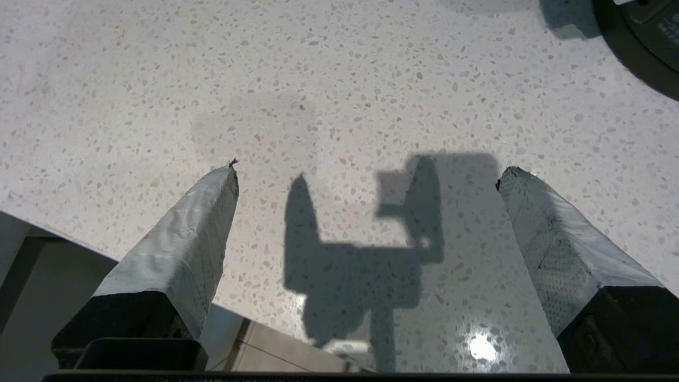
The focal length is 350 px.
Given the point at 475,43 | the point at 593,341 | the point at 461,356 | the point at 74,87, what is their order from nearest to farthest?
1. the point at 593,341
2. the point at 461,356
3. the point at 475,43
4. the point at 74,87

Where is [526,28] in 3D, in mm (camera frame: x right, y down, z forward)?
(110, -97, 200)

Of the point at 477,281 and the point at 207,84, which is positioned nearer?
the point at 477,281

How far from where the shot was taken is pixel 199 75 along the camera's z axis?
0.706ft

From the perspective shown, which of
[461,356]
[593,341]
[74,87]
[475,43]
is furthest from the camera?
[74,87]

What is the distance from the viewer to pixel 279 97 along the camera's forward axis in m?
0.208

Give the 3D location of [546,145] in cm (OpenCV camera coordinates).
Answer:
(11.4, -2.7, 18.9)

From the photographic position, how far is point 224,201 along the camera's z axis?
0.359 feet

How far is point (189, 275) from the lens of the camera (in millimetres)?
84

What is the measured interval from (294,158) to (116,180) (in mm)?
111

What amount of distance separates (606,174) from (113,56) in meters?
0.305

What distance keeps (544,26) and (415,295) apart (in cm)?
17.2

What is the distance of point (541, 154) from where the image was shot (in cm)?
18.9

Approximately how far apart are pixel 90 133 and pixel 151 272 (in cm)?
18.9

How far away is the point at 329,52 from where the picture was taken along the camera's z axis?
8.25 inches

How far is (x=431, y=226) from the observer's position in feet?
0.618

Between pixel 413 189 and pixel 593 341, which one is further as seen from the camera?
pixel 413 189

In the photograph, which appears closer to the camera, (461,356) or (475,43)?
(461,356)

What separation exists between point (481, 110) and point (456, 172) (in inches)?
1.54

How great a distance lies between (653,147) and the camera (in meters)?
0.184

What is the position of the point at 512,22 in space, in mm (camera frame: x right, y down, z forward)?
(102, -102, 202)

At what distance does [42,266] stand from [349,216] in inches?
8.10

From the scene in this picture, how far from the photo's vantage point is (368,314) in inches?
7.26
